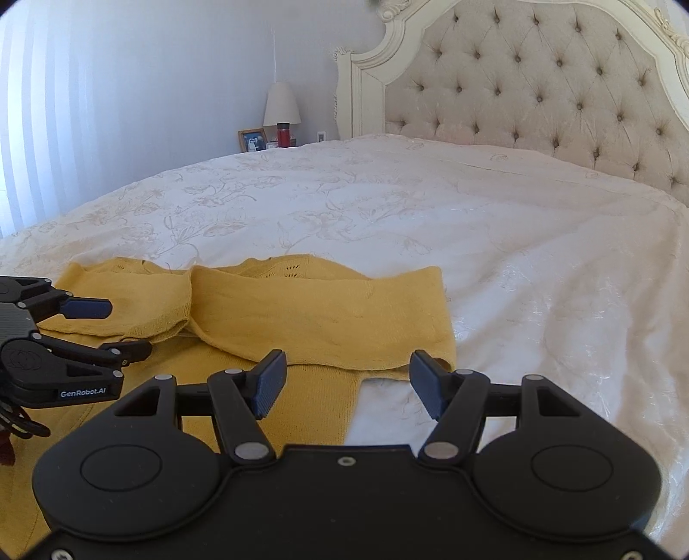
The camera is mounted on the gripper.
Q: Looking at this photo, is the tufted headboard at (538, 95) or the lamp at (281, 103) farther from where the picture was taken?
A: the lamp
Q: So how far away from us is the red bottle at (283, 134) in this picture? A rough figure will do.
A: 1381 mm
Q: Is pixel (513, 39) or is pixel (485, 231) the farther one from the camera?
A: pixel (513, 39)
